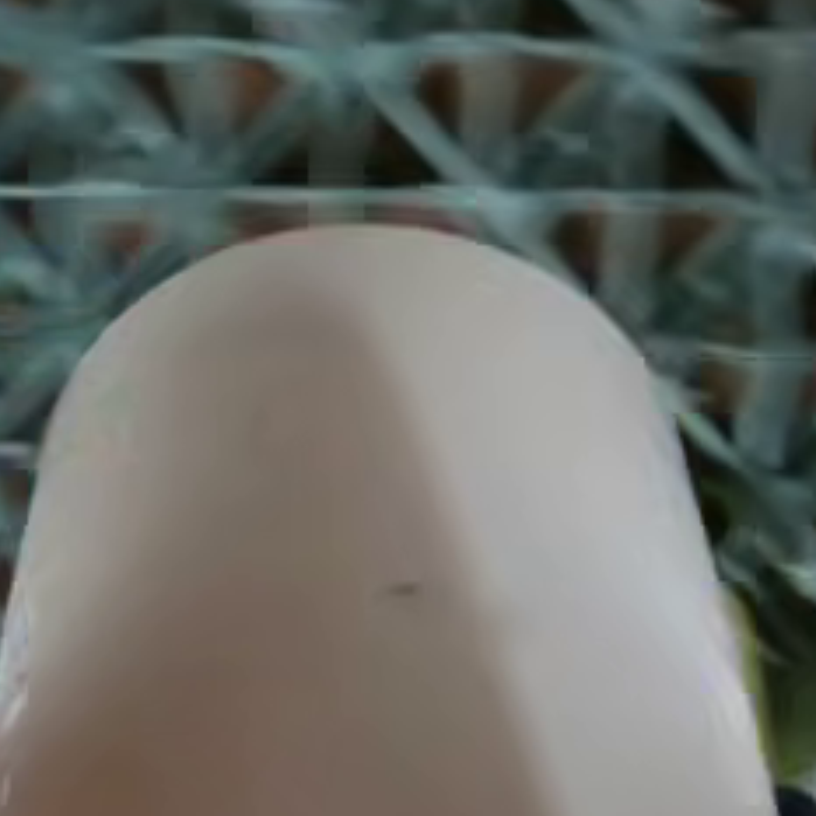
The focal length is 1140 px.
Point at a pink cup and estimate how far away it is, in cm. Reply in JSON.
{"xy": [383, 621], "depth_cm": 7.7}
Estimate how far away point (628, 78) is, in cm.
28.3
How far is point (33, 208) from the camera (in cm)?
31.2
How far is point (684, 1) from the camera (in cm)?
27.4
